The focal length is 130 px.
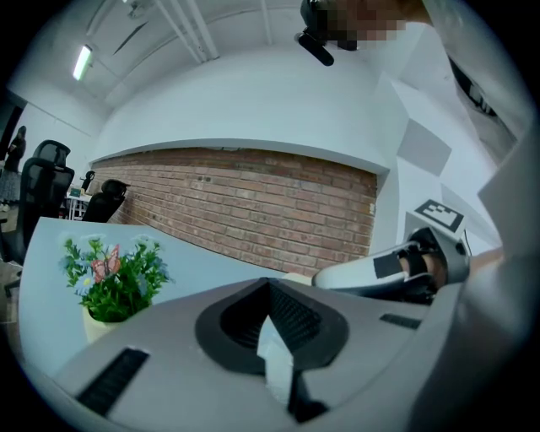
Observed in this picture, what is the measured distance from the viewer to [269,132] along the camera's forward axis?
0.613 metres

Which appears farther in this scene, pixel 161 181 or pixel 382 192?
pixel 161 181

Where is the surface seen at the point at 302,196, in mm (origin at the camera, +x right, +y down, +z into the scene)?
(181, -110, 695)

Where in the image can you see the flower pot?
(114, 279)

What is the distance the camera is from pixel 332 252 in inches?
25.24

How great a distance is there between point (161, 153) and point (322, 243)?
1.491 meters

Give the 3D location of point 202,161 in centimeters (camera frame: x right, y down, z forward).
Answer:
(-48.8, -39.0, 81.1)

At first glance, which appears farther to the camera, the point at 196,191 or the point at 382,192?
the point at 196,191

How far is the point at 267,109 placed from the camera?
63.4 cm

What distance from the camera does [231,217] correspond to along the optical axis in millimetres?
733

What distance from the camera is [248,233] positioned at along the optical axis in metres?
0.710

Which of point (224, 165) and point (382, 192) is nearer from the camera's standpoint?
point (382, 192)

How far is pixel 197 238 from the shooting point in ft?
2.452

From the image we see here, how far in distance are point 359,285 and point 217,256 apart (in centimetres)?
72.6

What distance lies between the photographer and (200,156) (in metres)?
0.818

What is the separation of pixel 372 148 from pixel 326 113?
0.329 metres

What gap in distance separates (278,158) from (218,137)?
0.378 metres

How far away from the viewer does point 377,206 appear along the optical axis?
24.61 inches
